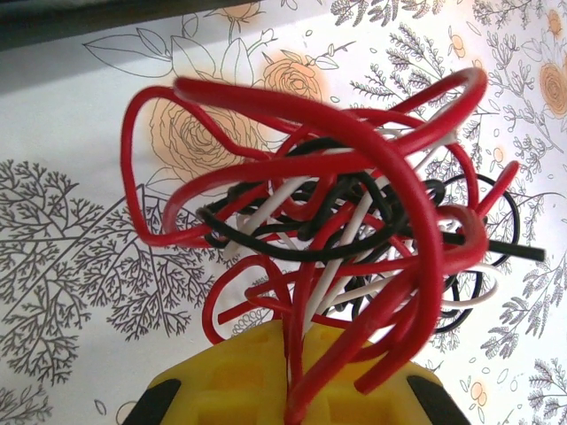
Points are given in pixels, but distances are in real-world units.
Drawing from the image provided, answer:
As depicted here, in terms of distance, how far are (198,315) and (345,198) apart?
0.067 m

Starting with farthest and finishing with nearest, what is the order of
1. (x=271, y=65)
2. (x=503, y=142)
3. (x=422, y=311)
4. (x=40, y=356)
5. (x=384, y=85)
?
(x=503, y=142), (x=384, y=85), (x=271, y=65), (x=40, y=356), (x=422, y=311)

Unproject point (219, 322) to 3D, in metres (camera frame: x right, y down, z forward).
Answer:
(-0.021, 0.035, 0.109)

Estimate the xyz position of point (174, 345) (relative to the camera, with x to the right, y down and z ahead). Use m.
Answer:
(-0.035, 0.041, 0.107)

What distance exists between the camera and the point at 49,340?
0.303 ft

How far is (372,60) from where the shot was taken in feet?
0.531

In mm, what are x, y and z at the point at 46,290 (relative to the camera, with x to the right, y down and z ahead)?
(-66, 21, 93)

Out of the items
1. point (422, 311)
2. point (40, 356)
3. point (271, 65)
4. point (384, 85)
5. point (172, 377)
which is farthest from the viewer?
point (384, 85)

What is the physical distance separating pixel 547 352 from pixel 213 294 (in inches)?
8.28

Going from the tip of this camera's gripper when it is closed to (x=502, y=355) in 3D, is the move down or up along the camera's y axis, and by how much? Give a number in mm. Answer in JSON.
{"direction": "down", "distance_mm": 42}

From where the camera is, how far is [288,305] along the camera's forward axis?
89 millimetres

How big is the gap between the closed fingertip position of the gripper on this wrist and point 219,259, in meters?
0.038

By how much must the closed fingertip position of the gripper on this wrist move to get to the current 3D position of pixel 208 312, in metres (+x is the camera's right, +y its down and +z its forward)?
(-0.026, -0.004, 0.013)

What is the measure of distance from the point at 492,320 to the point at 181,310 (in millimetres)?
163

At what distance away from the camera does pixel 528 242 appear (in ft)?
0.678

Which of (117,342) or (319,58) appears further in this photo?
(319,58)

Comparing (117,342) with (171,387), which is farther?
(117,342)

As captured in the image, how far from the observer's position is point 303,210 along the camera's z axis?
73mm

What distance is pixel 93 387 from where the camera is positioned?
0.314 feet

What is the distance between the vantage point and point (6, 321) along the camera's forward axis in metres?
0.088

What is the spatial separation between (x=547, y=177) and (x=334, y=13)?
7.08 inches

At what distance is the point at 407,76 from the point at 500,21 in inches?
4.16

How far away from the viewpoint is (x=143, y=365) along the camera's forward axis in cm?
10.2

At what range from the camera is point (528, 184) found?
0.214m

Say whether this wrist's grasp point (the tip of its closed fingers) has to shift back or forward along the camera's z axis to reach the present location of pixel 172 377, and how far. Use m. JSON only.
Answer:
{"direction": "back", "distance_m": 0.029}

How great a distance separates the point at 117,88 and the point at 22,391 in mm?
89

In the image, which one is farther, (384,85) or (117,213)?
(384,85)
